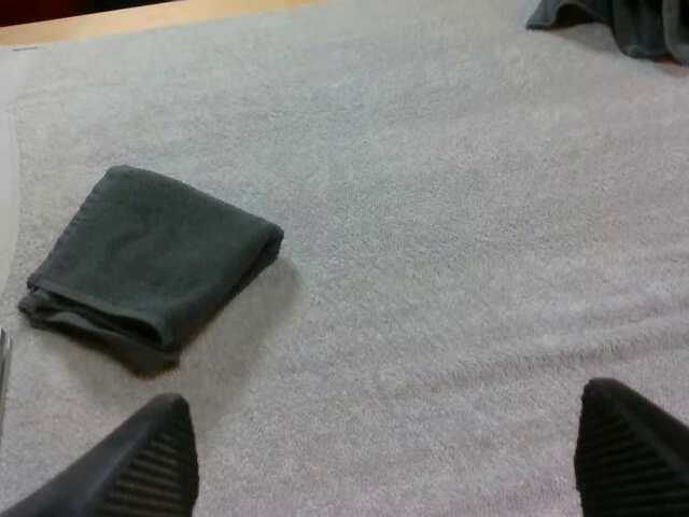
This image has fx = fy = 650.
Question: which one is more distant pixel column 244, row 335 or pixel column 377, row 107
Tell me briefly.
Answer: Pixel column 377, row 107 is more distant.

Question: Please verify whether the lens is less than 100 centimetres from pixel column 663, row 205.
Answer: Yes

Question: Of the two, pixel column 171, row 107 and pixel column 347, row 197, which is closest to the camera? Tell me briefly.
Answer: Pixel column 347, row 197 is the nearer one.

